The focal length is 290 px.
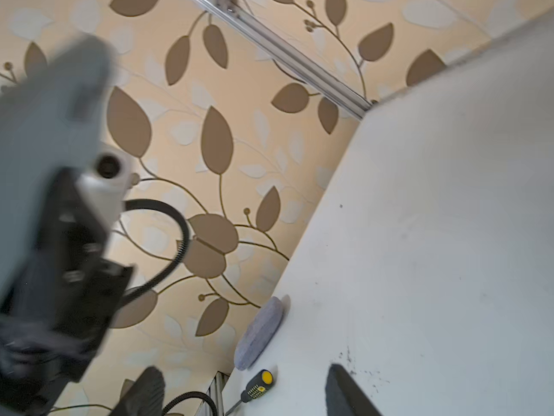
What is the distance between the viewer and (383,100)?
2.217ft

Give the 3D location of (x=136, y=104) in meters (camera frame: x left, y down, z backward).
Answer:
(0.331, -0.228, -0.651)

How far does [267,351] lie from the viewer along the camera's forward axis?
1.796ft

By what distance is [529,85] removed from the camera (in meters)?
0.344

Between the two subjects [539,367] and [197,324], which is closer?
[539,367]

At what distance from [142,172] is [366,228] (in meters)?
0.507

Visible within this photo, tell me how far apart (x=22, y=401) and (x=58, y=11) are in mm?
737

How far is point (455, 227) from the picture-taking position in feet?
1.072

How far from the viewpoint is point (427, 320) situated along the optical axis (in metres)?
0.296

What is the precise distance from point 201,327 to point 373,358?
496 mm

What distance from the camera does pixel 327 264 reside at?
517mm

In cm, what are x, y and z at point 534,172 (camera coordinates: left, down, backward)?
(-22.5, -2.9, -28.5)

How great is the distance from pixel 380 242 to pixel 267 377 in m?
0.267

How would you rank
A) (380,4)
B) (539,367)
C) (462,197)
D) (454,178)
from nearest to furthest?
1. (539,367)
2. (462,197)
3. (454,178)
4. (380,4)

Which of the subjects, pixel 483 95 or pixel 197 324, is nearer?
pixel 483 95

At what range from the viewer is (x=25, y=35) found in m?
0.587

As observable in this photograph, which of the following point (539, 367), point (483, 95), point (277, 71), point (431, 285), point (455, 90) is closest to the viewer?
point (539, 367)

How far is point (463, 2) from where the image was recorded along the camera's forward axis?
1.450 feet

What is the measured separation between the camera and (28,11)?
0.587 m

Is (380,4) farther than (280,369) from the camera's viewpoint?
Yes

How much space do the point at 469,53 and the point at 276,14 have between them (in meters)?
0.376

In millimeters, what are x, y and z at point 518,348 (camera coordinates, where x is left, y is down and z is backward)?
(-169, 94, -223)

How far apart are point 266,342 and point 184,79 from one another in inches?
22.96
